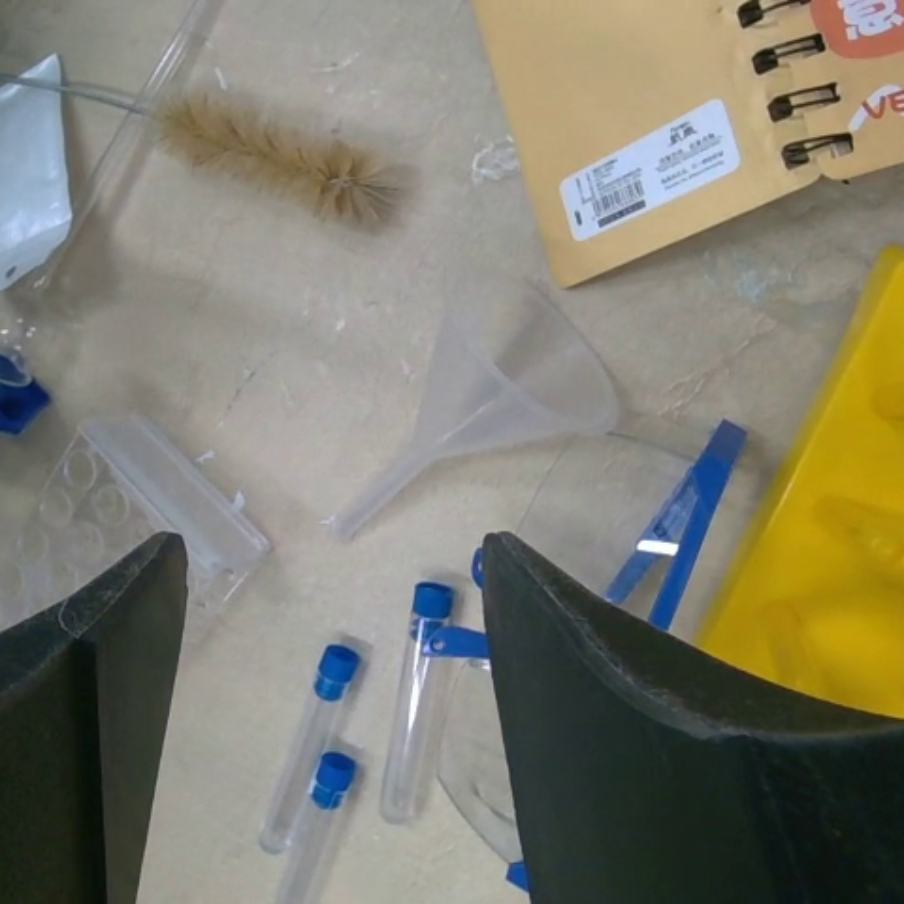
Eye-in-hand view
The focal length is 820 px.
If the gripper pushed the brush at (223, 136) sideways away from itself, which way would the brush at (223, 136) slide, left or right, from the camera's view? Left
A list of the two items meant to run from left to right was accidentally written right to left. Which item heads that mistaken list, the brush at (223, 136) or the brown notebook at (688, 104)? The brown notebook
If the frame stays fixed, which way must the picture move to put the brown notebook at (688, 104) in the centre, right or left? Left
